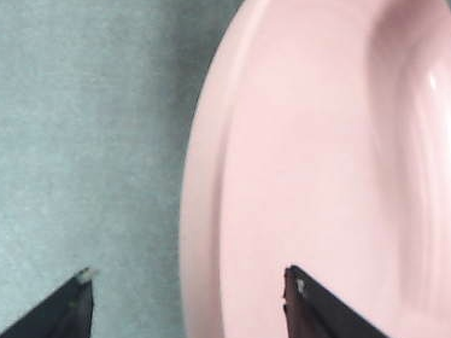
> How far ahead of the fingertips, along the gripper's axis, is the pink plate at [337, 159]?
10.5 centimetres
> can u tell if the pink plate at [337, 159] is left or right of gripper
Right
